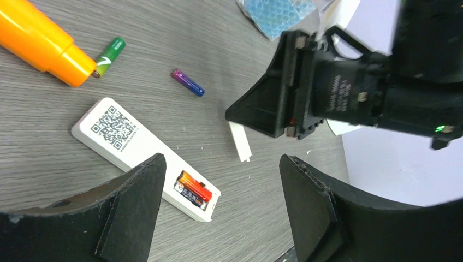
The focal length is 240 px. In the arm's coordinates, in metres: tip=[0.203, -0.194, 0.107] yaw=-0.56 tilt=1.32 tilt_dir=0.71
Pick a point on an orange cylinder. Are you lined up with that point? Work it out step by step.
Orange cylinder: pixel (34, 38)
Going straight down, the gripper lands at: (142, 174)
Offset right in the picture ≈ -0.098 m
Offset up in the picture ≈ 0.072 m
Picture right, in the arm's axes = (cos(yaw), sin(yaw)) = (cos(-0.56), sin(-0.56)) = (0.847, -0.531)
Picture up, in the arm's axes = (-sin(yaw), cos(yaw)) = (0.531, 0.847)
Move = offset right × picture right + offset up × picture up = -0.098 × (0.847, -0.531) + 0.072 × (0.531, 0.847) = (-0.045, 0.113) m
New position = tip + move = (0.203, -0.194) + (-0.045, 0.113) = (0.158, -0.081) m
Length of the move = √((-0.045)² + 0.113²) = 0.122 m
Lined up (within 0.02 m)? 0.122 ≥ 0.02, so no
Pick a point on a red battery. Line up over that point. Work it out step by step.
Red battery: pixel (185, 179)
Going straight down, the gripper lands at: (142, 174)
Offset right in the picture ≈ 0.035 m
Offset up in the picture ≈ -0.003 m
Picture right, in the arm's axes = (cos(yaw), sin(yaw)) = (cos(-0.56), sin(-0.56)) = (0.847, -0.531)
Picture up, in the arm's axes = (-sin(yaw), cos(yaw)) = (0.531, 0.847)
Move = offset right × picture right + offset up × picture up = 0.035 × (0.847, -0.531) + (-0.003) × (0.531, 0.847) = (0.028, -0.021) m
New position = tip + move = (0.203, -0.194) + (0.028, -0.021) = (0.231, -0.215) m
Length of the move = √(0.028² + (-0.021)²) = 0.035 m
Lined up already (within 0.02 m)? 0.035 ≥ 0.02, so no
